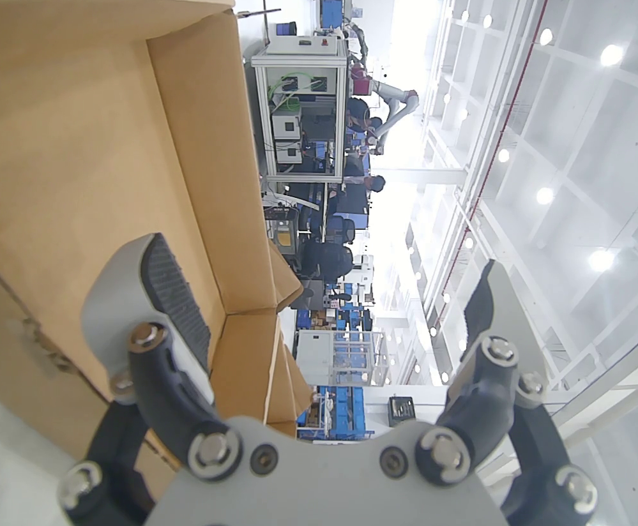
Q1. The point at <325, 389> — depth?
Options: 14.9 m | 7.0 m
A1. 7.0 m

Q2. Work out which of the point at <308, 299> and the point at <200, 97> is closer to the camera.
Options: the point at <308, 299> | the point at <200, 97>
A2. the point at <200, 97>

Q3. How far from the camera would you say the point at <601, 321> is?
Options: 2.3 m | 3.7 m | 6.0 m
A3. 2.3 m

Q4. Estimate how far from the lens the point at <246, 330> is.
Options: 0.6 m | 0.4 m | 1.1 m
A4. 0.4 m

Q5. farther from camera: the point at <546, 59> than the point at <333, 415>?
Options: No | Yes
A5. No

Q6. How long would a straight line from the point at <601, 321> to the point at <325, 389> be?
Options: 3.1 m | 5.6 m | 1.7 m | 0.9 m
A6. 5.6 m

